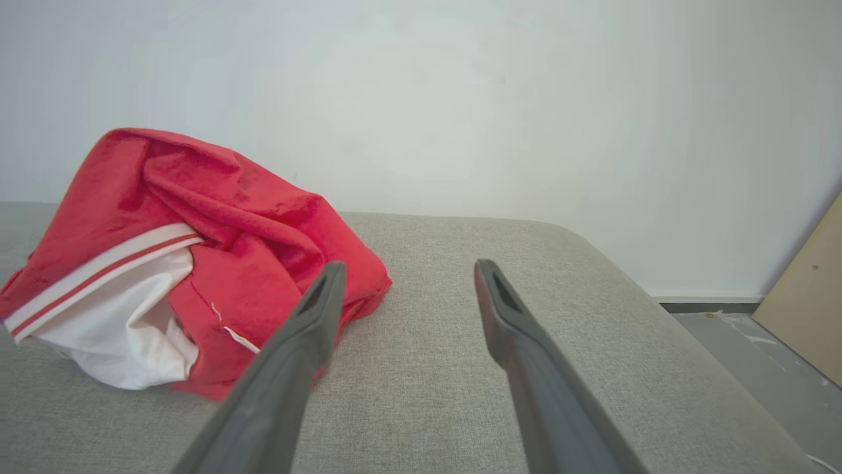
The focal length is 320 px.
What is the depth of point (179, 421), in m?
0.203
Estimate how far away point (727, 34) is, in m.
0.585
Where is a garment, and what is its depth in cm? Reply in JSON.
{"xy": [185, 249], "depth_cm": 23.1}
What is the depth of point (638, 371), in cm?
27.5
